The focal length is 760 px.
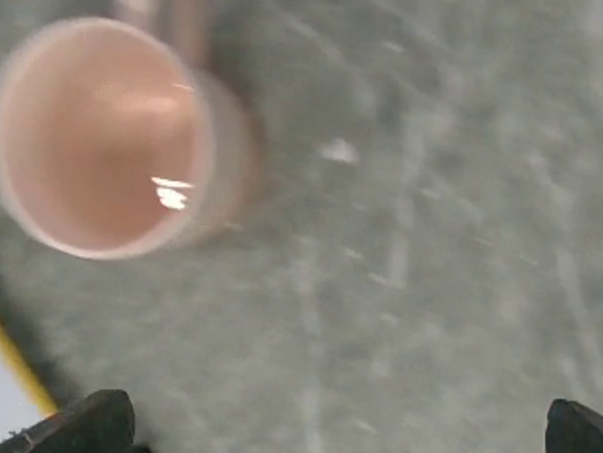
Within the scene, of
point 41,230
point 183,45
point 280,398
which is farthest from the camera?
point 280,398

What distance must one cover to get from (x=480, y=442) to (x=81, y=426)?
27.5cm

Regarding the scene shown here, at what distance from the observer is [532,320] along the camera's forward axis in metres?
0.346

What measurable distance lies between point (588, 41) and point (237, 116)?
160 mm

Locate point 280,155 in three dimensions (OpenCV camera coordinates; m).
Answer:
(-0.010, -0.033, 0.369)

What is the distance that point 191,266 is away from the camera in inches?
14.89

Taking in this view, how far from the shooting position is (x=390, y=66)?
358 millimetres

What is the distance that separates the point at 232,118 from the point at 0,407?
17.8 cm

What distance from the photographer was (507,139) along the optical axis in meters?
0.348

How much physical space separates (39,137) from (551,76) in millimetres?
223

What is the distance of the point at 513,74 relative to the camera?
0.347 metres

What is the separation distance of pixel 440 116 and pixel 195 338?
0.160 metres

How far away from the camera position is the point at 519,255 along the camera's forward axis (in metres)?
0.347

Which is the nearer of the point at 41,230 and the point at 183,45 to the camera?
the point at 41,230

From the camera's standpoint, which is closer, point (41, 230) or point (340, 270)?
point (41, 230)

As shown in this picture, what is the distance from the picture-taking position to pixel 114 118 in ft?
1.203

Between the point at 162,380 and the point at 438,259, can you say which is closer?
the point at 438,259

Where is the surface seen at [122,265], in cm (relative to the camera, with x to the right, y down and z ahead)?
(-9.0, 2.0, 38.5)

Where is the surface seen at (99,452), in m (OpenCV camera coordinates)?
(-0.032, 0.036, 0.119)

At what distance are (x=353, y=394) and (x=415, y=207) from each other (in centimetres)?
9.5

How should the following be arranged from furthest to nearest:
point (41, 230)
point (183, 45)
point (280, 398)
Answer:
point (280, 398)
point (183, 45)
point (41, 230)

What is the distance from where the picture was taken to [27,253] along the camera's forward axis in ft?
1.296

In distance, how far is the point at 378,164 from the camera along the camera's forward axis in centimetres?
35.9
